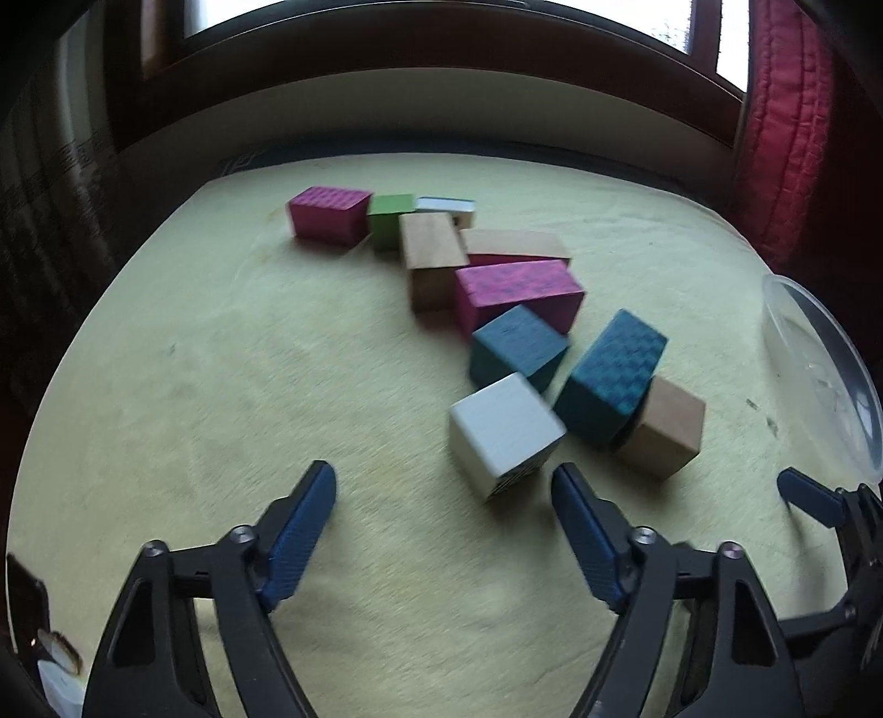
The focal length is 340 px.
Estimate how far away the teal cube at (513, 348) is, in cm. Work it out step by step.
True size ≈ 4.0 cm
Endpoints: (469, 346), (566, 352)
Size in the image = √((566 − 469)² + (352 − 346)²) = 97 px
Distance from the camera = focal length × true size ÷ size in the image = 340 × 4.0 ÷ 97 = 14.0 cm
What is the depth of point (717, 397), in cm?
15.1
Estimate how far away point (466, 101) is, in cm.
36.2
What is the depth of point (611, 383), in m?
0.12
